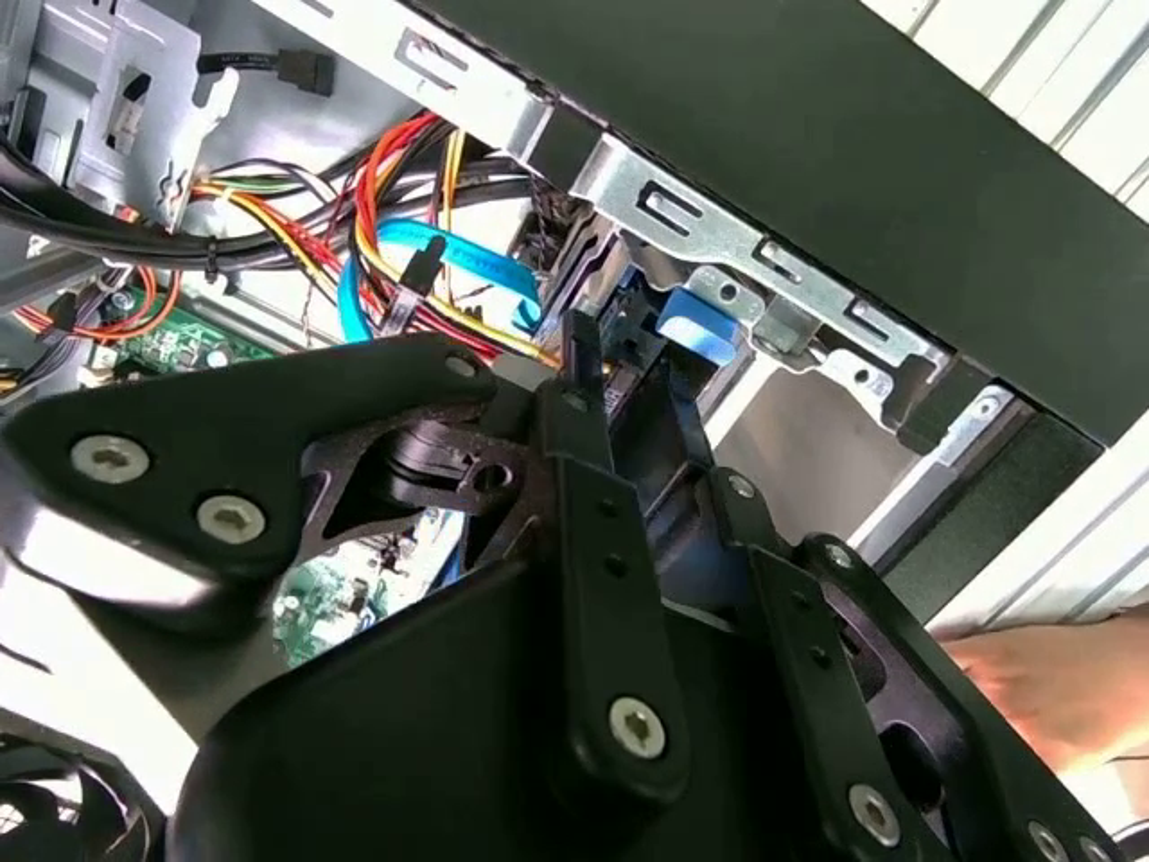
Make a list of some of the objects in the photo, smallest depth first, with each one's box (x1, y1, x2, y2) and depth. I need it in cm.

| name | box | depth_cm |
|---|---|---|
| black cable connector | [36, 291, 79, 343] | 24.8 |
| black cable connector | [276, 50, 336, 97] | 26.0 |
| green circuit board | [118, 307, 273, 374] | 29.4 |
| green circuit board | [273, 542, 388, 668] | 35.9 |

